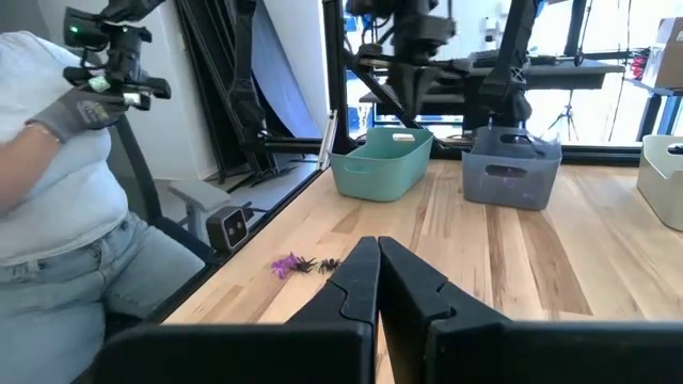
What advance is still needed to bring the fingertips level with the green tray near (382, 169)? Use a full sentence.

The approach-axis offset between the TCP and the green tray near (382, 169) is 41.9 cm.

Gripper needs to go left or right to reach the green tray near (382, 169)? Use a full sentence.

Aligning the TCP with the green tray near (382, 169) requires a shift to the right.

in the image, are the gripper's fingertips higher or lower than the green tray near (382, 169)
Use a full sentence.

In the image, the gripper's fingertips appear lower than the green tray near (382, 169).

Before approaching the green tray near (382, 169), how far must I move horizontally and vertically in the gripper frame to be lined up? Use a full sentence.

The sideways and vertical offset from the gripper's axis to the green tray near (382, 169) is 4.2 cm to the right and 9.9 cm down.

